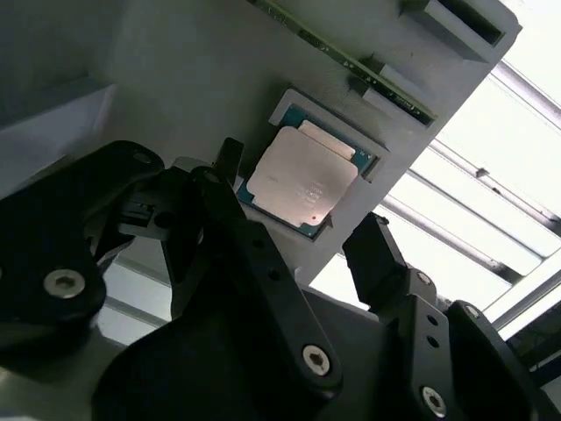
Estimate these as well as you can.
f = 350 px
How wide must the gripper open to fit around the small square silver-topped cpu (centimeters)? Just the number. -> 4.3
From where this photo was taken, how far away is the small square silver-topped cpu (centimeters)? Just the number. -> 16.4
